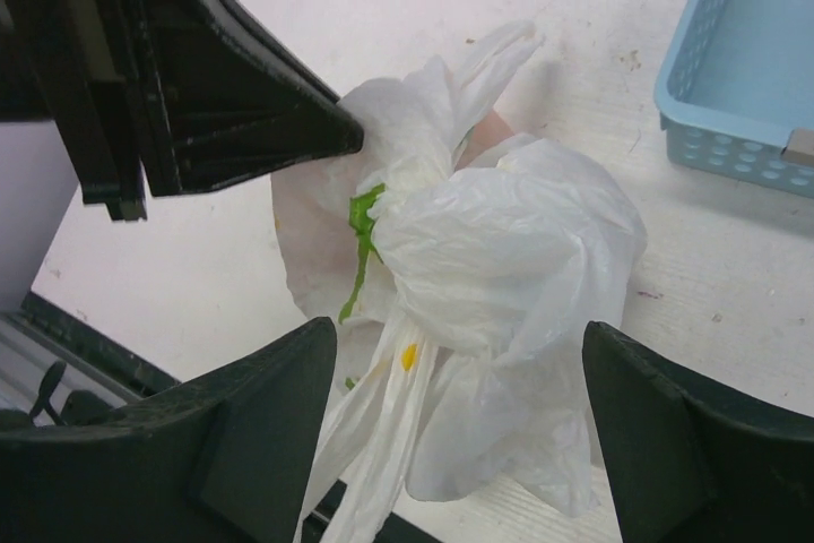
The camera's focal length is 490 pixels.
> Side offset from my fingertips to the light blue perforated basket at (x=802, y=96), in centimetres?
Just about 20.8 centimetres to the right.
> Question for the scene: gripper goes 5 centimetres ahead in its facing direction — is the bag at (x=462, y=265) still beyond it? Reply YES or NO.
NO
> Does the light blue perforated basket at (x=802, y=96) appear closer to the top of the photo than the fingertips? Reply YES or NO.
YES.
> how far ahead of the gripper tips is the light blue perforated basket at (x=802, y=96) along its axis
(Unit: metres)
Approx. 0.189 metres.
